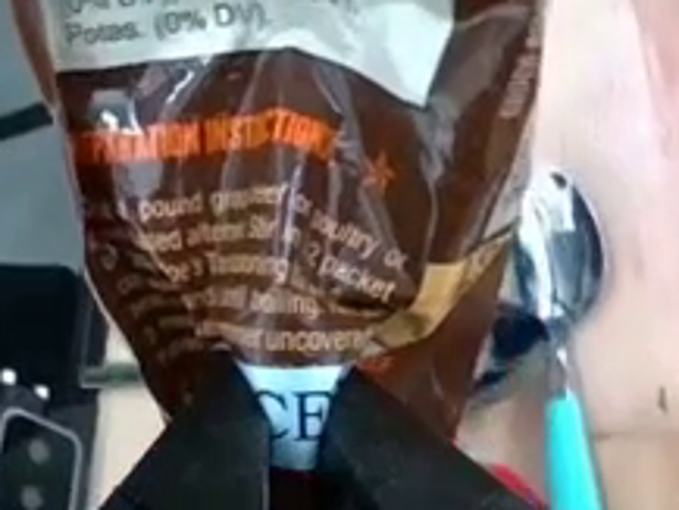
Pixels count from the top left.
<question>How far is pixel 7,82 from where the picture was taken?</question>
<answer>2.071 meters.</answer>
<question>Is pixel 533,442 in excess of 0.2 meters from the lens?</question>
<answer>Yes.</answer>
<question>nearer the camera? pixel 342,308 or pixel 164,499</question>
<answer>Pixel 164,499.</answer>
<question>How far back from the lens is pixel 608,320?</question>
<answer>0.340 meters.</answer>
